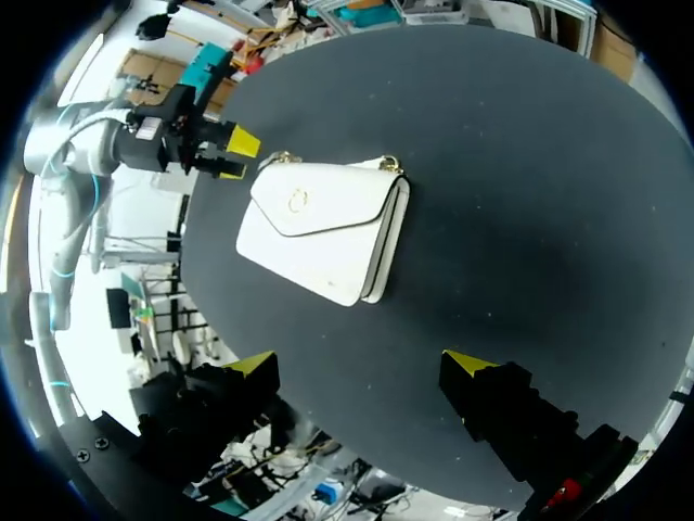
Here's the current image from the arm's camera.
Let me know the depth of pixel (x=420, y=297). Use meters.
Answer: It's about 0.229 m away.
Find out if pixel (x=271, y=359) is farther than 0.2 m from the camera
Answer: No
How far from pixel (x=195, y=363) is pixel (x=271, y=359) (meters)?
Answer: About 3.470 m.
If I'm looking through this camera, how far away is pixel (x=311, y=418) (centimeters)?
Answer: That's 30.5 cm.
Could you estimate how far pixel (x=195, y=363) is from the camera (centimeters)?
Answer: That's 242.5 cm.
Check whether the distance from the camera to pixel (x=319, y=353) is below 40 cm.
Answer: Yes
